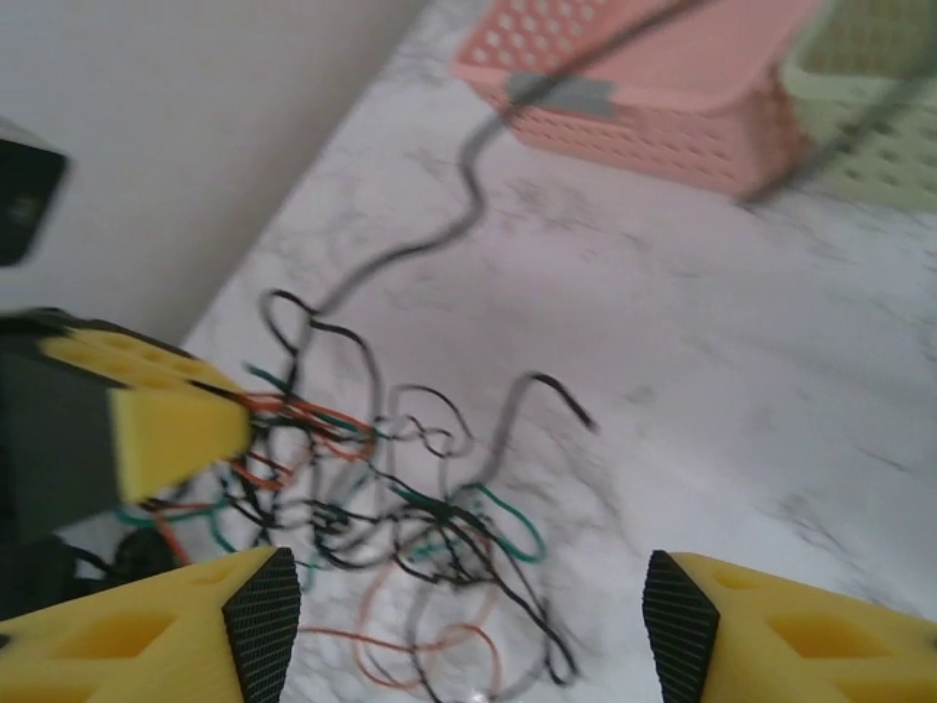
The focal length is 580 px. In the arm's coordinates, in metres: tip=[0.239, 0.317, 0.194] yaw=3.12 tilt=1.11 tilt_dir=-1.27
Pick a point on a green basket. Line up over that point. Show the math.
Green basket: at (846, 62)
Spot straight below the gripper: (726, 661)
Gap right in the image ≈ 0.113 m
Gap up in the image ≈ 0.221 m
Image right, in the arm's axes = (cos(yaw), sin(yaw)) = (cos(3.12), sin(3.12)) = (-1.000, 0.022)
Image up, in the arm's axes = (-sin(yaw), cos(yaw)) = (-0.022, -1.000)
Move = gap right · image right + gap up · image up = 0.113 · (-1.000, 0.022) + 0.221 · (-0.022, -1.000) = (-0.118, -0.219) m
Goal = tip + move = (0.239, 0.317) + (-0.118, -0.219) = (0.121, 0.098) m
Length of the move = √((-0.118)² + (-0.219)²) = 0.249 m
Lined up before moving (within 0.02 m)? 0.249 ≥ 0.02, so no
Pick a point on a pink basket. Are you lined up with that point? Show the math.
Pink basket: at (688, 106)
Spot straight below the gripper: (726, 661)
Gap right in the image ≈ 0.050 m, ignoring height (the point only appears left of the landing spot because of the viewpoint)
Gap up in the image ≈ 0.203 m
Image right, in the arm's axes = (cos(yaw), sin(yaw)) = (cos(3.12), sin(3.12)) = (-1.000, 0.022)
Image up, in the arm's axes = (-sin(yaw), cos(yaw)) = (-0.022, -1.000)
Move = gap right · image right + gap up · image up = 0.050 · (-1.000, 0.022) + 0.203 · (-0.022, -1.000) = (-0.054, -0.202) m
Goal = tip + move = (0.239, 0.317) + (-0.054, -0.202) = (0.185, 0.115) m
Length of the move = √((-0.054)² + (-0.202)²) = 0.209 m
Lined up (within 0.02 m)? 0.209 ≥ 0.02, so no
